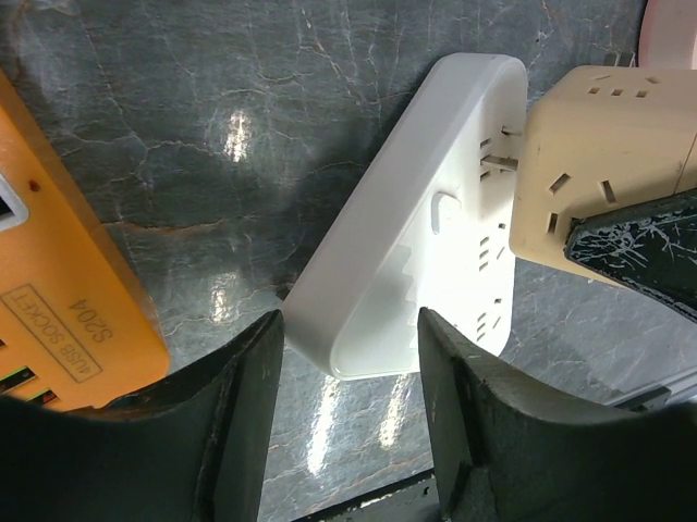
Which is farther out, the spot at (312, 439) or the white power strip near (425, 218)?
the spot at (312, 439)

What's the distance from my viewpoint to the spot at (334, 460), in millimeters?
247 millimeters

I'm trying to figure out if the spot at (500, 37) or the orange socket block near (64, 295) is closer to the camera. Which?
the orange socket block near (64, 295)

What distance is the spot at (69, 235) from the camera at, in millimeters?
103 millimeters

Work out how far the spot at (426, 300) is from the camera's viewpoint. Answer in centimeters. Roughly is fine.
16 centimeters

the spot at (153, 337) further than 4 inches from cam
yes

